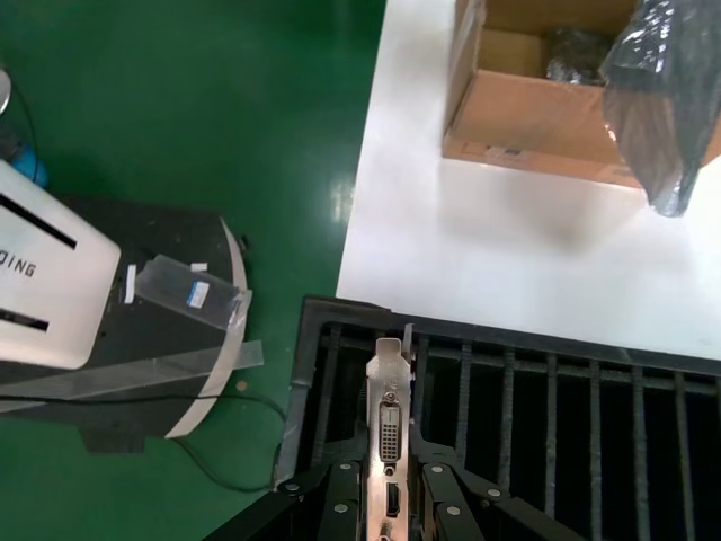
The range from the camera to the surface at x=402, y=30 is 0.660 meters.
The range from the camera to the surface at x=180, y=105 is 1.387 meters.
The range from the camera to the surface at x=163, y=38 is 1.456 meters.
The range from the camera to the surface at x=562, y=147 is 0.528 meters.
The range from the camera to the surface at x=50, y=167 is 1.300 meters.
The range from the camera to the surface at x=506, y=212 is 0.579 meters.
